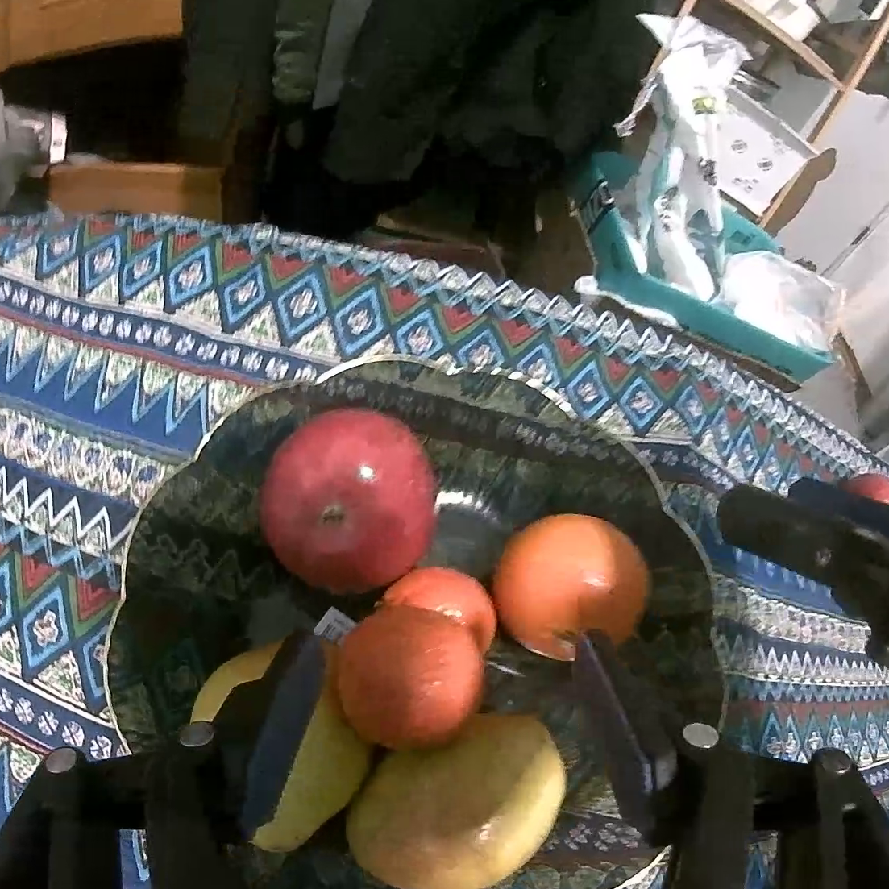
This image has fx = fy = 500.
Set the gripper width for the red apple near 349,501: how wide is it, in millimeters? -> About 66 mm, judging by the image.
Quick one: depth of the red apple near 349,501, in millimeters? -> Around 167 mm.
